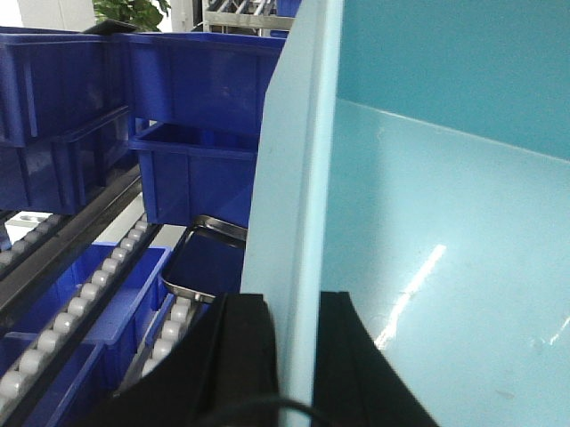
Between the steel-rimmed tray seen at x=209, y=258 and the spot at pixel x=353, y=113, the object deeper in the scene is the steel-rimmed tray seen at x=209, y=258.
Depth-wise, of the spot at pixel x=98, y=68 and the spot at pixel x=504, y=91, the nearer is the spot at pixel x=504, y=91.
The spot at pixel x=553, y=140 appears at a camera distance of 23.7cm.
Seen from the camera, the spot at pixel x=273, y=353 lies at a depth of 9.5cm.
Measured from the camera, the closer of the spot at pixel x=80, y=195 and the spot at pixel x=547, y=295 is the spot at pixel x=547, y=295.
